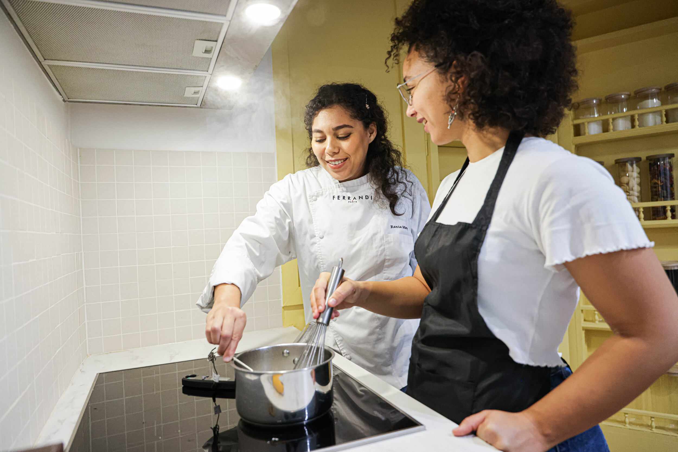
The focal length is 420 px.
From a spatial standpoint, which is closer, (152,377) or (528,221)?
(528,221)

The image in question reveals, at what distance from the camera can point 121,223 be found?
1810 millimetres

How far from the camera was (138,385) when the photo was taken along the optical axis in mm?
1249

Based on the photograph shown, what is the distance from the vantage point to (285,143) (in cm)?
207

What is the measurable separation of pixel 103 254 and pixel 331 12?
161 cm

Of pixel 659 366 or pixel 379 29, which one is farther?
pixel 379 29

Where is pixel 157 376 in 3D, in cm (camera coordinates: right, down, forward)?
(-57, 48, 133)

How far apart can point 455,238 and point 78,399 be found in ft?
3.77

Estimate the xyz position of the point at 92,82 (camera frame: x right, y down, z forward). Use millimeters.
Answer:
(-847, -492, 1445)

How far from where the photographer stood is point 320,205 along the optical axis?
4.75 ft

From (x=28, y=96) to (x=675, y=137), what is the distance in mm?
2793

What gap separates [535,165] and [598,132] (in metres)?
2.00

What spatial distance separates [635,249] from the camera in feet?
1.86

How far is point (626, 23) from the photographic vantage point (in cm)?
231

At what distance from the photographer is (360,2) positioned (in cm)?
225

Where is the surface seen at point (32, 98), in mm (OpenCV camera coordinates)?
(-839, -350, 1152)

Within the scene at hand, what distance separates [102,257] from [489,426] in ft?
5.51

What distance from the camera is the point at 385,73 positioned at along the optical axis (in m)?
2.31

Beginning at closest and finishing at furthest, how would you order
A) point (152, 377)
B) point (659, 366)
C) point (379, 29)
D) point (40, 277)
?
point (659, 366) → point (40, 277) → point (152, 377) → point (379, 29)

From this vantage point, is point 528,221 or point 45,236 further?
point 45,236

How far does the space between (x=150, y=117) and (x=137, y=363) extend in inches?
40.5

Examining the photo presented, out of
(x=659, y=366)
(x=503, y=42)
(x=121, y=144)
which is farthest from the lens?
(x=121, y=144)

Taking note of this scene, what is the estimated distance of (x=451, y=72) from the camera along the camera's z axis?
0.78 meters
